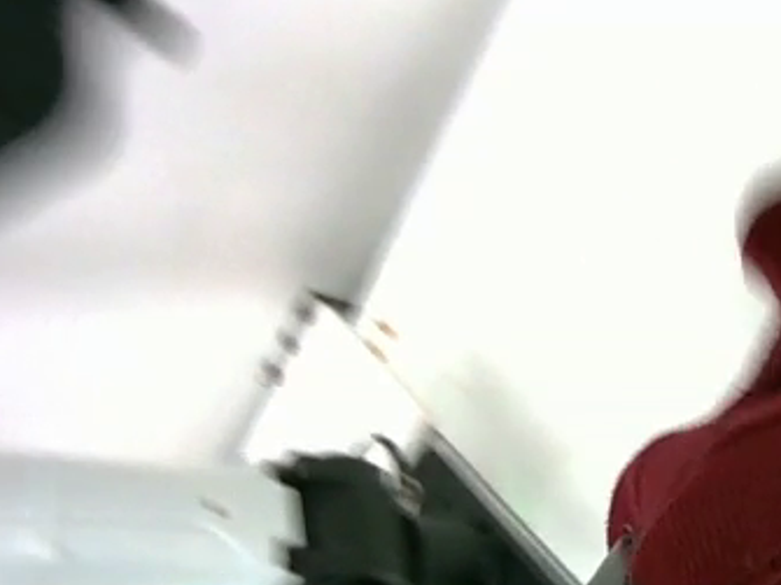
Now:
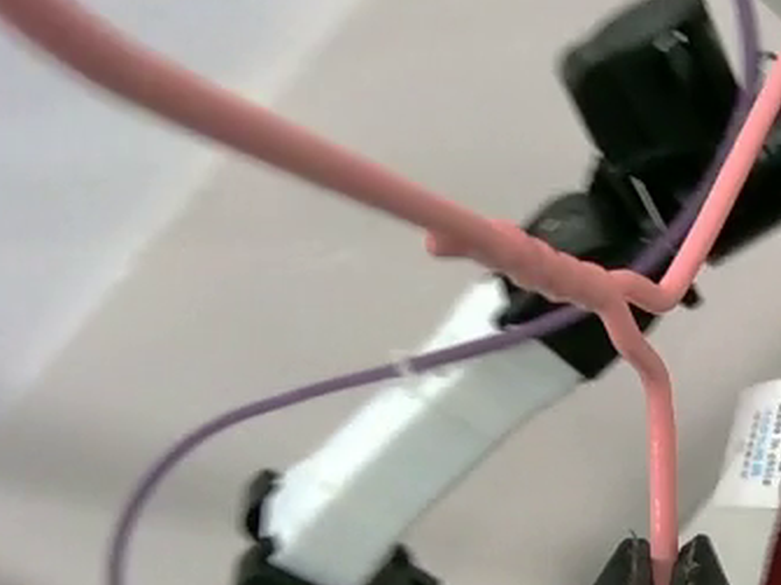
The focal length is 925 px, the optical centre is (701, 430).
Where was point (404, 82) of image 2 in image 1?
out of view
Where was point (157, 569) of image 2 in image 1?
out of view
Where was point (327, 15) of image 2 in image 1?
out of view
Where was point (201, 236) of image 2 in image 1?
out of view
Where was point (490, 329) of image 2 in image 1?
out of view
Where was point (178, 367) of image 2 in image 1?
out of view
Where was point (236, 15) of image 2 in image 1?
out of view
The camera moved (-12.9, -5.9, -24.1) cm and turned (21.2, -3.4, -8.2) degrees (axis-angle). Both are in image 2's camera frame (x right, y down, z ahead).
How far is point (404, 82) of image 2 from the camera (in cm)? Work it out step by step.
Match in image 1: out of view, so can't triangulate
Depth ≈ 73.4 cm
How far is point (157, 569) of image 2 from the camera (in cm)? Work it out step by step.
Match in image 1: out of view, so can't triangulate
Depth ≈ 71.3 cm
